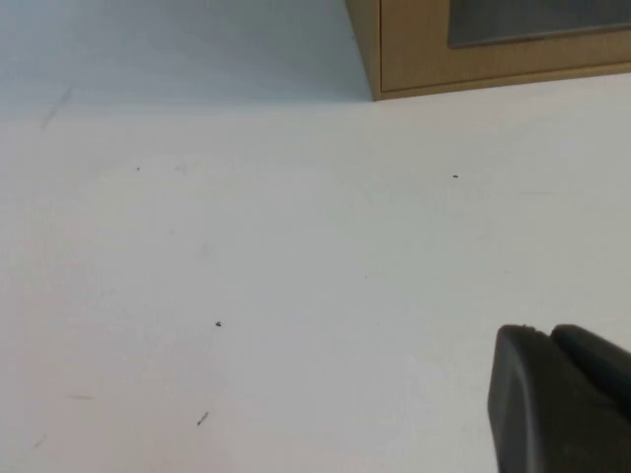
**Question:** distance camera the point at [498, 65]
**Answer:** 34.2 centimetres

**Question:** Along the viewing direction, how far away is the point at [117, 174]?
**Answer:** 32.5 centimetres

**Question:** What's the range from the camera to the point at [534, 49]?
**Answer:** 33.8 centimetres

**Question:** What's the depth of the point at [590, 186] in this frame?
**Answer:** 29.6 centimetres

